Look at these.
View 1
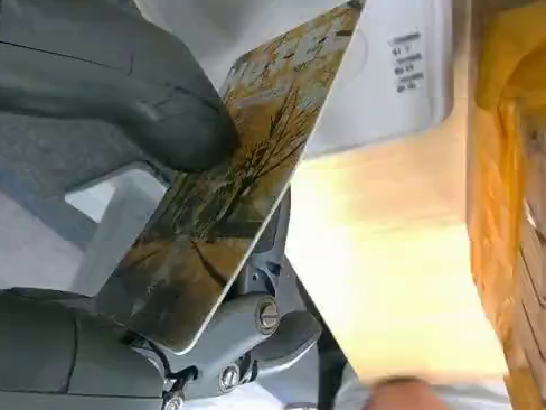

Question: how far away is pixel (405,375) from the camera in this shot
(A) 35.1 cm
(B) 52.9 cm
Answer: (B) 52.9 cm

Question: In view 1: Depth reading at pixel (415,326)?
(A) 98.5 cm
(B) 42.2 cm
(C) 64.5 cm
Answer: (B) 42.2 cm

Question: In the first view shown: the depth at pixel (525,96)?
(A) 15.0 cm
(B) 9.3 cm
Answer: (A) 15.0 cm

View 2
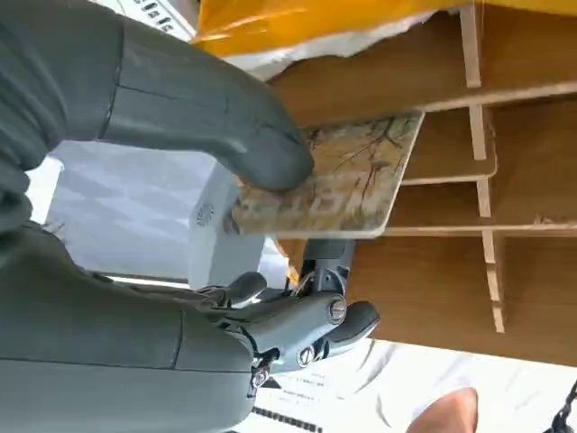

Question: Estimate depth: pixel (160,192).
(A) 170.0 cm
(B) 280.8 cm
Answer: (B) 280.8 cm

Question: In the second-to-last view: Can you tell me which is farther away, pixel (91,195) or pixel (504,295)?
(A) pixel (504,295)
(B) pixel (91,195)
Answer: (B) pixel (91,195)

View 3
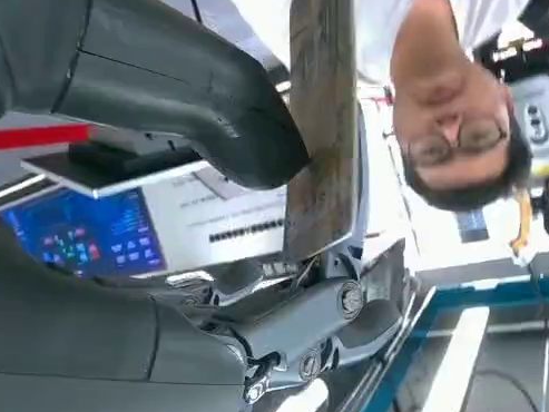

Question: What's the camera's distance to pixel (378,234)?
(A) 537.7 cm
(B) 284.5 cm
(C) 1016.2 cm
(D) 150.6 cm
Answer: (A) 537.7 cm

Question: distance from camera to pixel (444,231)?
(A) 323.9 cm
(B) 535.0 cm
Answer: (B) 535.0 cm

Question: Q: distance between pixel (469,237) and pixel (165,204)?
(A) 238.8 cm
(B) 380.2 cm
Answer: (B) 380.2 cm

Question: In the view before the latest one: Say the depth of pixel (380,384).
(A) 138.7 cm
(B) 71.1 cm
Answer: (B) 71.1 cm

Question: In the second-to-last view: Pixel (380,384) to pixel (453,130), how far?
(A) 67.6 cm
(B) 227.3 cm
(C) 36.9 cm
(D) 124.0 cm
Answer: (A) 67.6 cm

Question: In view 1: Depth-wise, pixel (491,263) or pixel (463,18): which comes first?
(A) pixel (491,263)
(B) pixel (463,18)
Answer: (B) pixel (463,18)

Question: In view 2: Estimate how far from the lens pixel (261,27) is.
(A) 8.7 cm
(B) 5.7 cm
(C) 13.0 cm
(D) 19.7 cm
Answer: (C) 13.0 cm

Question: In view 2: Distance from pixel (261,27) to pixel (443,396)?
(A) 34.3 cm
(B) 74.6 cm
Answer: (B) 74.6 cm

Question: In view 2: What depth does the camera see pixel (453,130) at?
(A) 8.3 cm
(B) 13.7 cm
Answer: (B) 13.7 cm

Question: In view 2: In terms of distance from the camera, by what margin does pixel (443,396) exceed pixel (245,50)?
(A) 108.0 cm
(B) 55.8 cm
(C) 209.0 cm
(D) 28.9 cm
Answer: (B) 55.8 cm

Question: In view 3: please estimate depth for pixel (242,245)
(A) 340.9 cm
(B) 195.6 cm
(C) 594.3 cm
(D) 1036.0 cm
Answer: (C) 594.3 cm

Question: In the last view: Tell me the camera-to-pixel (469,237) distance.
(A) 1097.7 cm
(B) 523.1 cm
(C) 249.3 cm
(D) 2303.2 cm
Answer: (B) 523.1 cm

